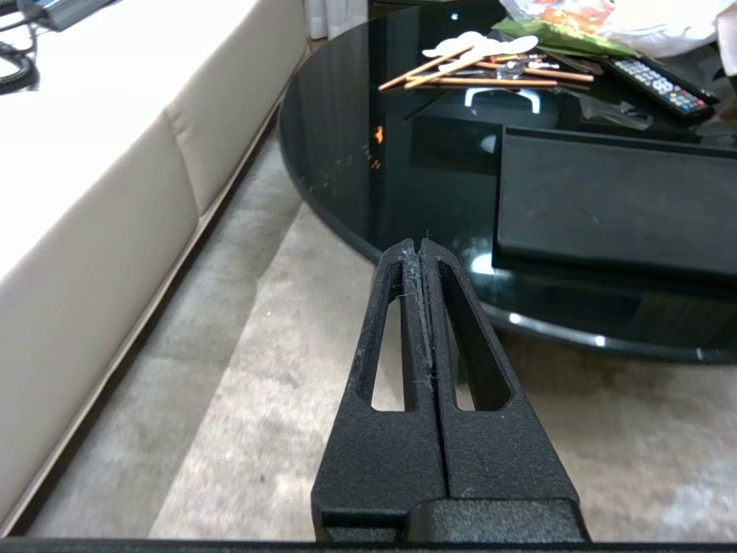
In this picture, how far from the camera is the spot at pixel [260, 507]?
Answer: 806 mm
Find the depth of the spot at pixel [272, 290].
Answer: 1125 mm
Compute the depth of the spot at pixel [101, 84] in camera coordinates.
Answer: 918 mm
